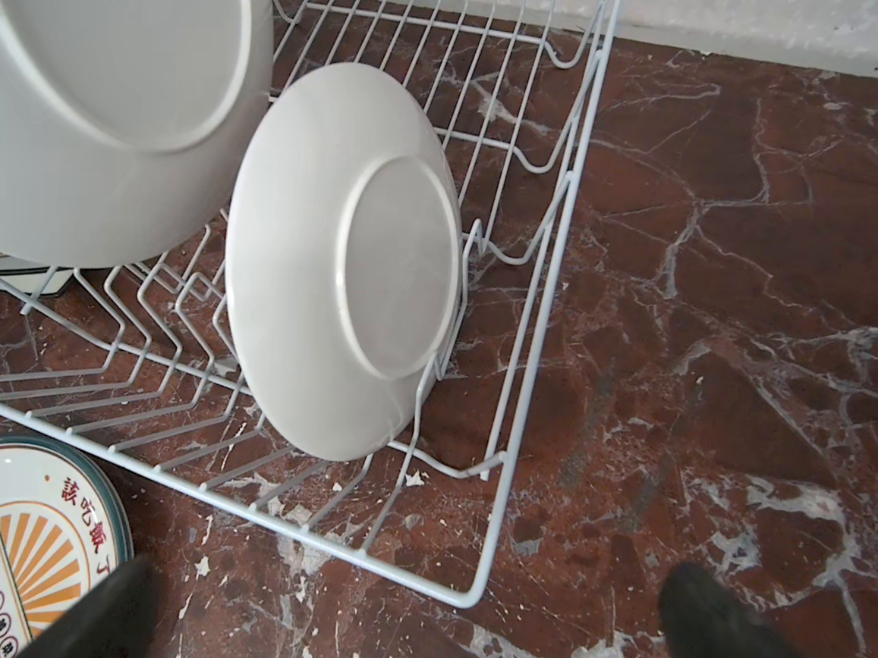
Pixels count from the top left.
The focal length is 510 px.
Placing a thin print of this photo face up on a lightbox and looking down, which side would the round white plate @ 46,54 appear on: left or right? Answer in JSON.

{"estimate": "left"}

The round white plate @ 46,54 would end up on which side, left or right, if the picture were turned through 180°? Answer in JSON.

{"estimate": "right"}

